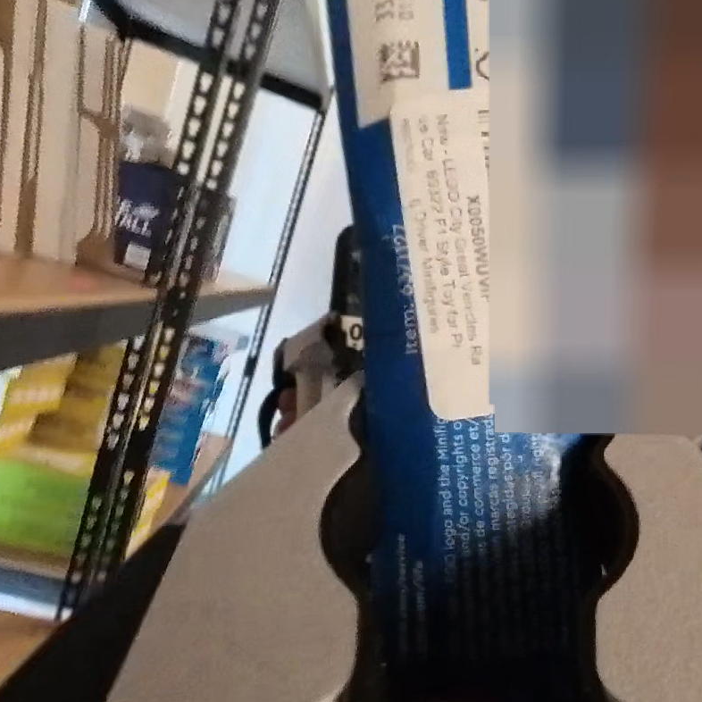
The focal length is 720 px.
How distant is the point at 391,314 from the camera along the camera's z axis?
116mm

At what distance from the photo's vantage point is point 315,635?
77 mm

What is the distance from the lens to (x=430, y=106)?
0.378 ft

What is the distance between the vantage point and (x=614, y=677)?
0.214ft

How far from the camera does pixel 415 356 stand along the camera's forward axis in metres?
0.115

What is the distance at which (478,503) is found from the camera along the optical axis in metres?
0.111

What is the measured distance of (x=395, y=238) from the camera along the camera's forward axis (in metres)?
0.116

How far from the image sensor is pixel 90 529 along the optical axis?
1128mm

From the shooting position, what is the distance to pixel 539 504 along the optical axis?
10.9cm
